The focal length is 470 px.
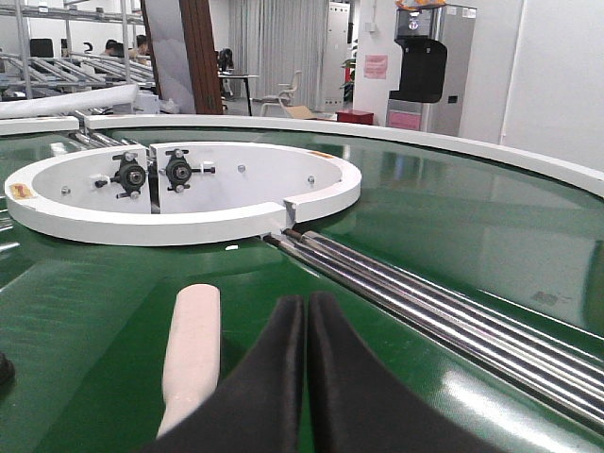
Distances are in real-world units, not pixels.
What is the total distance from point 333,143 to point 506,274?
0.921m

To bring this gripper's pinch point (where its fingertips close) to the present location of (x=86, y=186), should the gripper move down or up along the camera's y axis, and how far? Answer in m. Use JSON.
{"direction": "up", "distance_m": 0.081}

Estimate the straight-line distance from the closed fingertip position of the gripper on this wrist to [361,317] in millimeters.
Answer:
379

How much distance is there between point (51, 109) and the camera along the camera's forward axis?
1782 millimetres

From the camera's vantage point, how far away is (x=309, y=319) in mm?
105

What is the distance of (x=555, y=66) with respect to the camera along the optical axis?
3.178m

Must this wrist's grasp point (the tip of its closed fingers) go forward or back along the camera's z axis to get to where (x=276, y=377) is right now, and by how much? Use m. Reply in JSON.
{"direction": "back", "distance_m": 0.042}

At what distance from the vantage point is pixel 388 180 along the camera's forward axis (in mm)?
1048

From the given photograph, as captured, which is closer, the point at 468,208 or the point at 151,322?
the point at 151,322

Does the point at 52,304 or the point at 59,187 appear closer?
the point at 52,304

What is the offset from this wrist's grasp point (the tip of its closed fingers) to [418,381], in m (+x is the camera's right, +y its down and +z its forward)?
(0.096, 0.113, 0.271)

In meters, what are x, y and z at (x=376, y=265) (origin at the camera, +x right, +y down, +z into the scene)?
(0.095, 0.072, 0.609)

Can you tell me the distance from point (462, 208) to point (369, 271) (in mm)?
356

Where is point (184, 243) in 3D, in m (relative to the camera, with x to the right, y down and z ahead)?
(-0.160, 0.045, 0.628)

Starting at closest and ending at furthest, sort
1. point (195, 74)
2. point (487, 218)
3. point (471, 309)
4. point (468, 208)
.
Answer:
point (471, 309), point (487, 218), point (468, 208), point (195, 74)

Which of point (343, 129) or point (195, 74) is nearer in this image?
point (343, 129)

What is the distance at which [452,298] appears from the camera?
0.532m

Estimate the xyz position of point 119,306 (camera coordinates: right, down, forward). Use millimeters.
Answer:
(-191, 99, 486)

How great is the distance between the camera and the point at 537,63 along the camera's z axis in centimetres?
326.2

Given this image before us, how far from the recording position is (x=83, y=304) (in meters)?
0.487

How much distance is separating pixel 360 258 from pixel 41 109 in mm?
1617

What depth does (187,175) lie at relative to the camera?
1.135m

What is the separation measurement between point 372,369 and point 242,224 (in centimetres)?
57.9

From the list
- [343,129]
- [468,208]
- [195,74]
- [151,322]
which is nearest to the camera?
[151,322]

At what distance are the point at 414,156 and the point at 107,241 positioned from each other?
931mm

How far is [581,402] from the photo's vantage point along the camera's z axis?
373 millimetres

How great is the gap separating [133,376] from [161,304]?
115 mm
